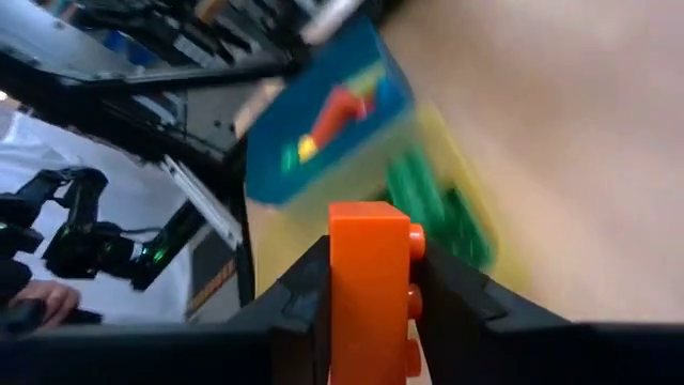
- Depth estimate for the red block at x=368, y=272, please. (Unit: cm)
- around 8 cm
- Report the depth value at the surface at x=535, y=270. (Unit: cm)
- around 21 cm
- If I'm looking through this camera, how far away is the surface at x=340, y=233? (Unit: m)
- around 0.08 m
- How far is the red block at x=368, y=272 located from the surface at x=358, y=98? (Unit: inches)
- around 11 in
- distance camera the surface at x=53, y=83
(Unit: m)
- around 0.35 m
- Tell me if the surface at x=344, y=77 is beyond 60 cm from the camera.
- nope
